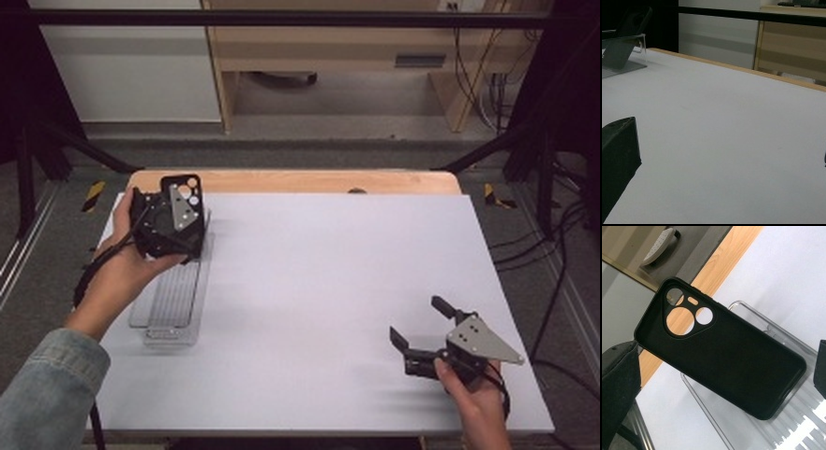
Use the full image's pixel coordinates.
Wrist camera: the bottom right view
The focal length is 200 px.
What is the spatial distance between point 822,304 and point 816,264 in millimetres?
54

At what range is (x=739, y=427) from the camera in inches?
9.25

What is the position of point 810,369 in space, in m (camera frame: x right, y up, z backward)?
(0.099, -0.032, -0.211)

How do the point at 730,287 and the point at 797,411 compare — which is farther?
the point at 730,287

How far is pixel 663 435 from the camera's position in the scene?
29.5cm

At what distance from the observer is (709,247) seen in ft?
4.609

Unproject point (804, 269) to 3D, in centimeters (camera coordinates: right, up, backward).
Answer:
(11.1, 8.4, -25.2)

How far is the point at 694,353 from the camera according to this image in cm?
20.7

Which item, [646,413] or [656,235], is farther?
[656,235]

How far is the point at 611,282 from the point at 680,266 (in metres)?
0.560

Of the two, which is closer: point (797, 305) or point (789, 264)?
point (797, 305)

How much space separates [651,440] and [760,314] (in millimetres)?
248

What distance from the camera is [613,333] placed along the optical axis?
1342mm

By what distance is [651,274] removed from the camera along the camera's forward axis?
5.758 ft

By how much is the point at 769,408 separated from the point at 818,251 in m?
0.194

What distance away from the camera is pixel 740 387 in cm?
21.0

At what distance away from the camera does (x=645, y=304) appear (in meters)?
1.359
